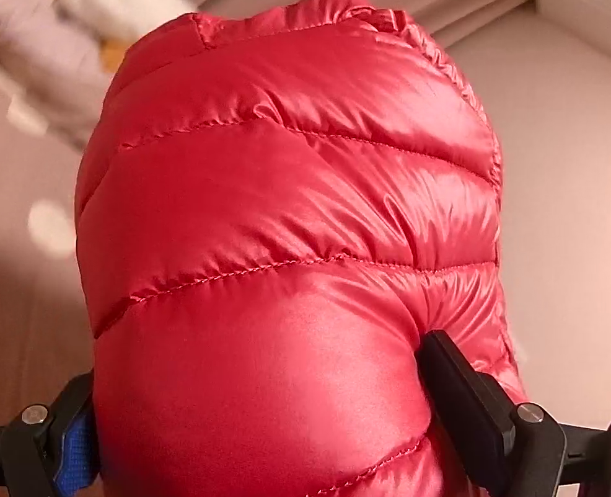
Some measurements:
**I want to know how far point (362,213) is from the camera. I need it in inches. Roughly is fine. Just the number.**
4

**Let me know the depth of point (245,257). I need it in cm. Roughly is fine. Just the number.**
8

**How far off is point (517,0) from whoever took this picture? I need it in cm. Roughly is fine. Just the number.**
154

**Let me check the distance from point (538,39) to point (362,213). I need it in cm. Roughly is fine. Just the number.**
208

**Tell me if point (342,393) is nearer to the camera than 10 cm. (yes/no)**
yes

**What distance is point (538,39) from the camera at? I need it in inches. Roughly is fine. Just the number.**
57

